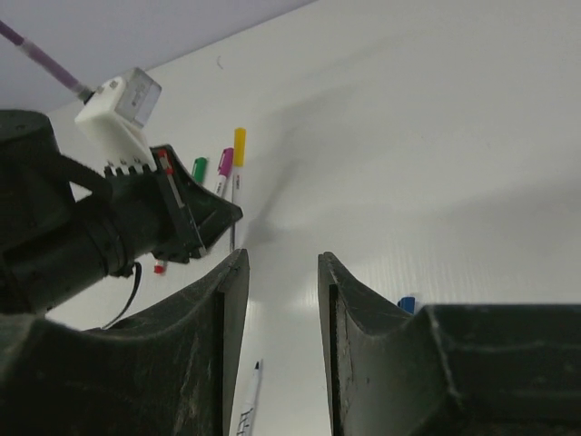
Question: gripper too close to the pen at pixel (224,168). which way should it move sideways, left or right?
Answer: right

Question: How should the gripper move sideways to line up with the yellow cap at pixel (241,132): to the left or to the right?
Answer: left

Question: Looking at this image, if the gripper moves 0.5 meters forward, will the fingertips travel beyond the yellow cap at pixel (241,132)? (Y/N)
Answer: Y

